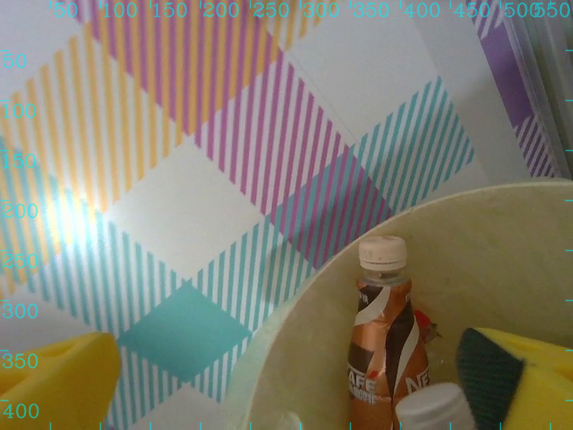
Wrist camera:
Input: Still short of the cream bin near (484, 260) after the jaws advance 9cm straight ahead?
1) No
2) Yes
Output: 2
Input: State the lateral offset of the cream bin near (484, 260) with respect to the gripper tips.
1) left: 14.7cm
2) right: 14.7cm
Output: 2
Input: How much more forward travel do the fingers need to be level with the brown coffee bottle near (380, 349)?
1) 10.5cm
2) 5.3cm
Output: 1
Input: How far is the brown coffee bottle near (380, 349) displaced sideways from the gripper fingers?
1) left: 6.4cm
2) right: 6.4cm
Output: 2
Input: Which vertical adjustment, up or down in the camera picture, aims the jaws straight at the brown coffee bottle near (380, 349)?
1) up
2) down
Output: 2
